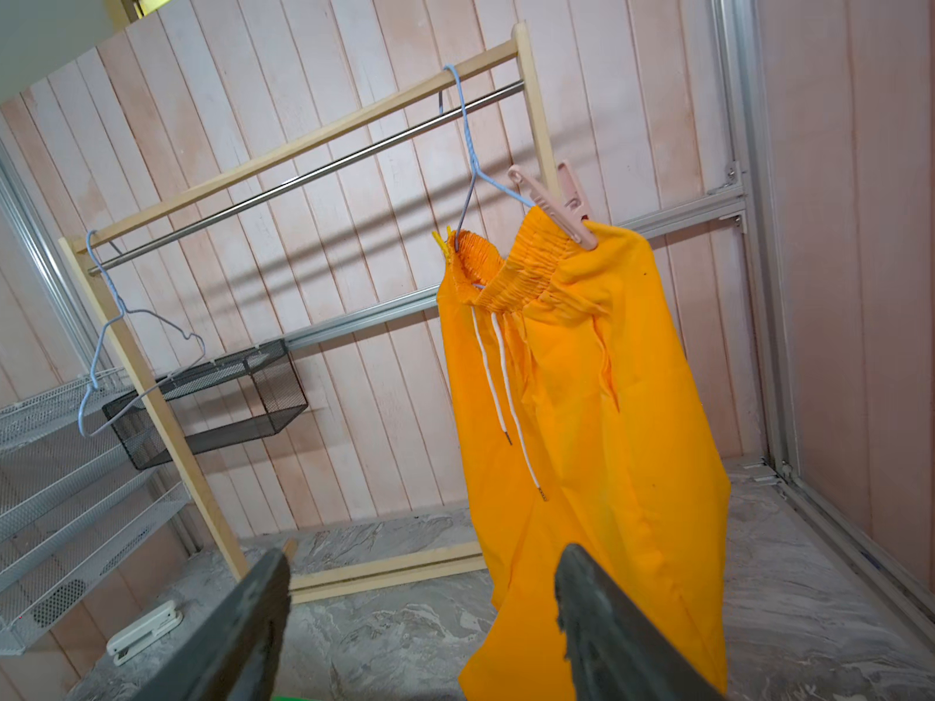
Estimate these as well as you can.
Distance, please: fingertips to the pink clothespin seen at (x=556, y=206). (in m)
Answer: 0.24 m.
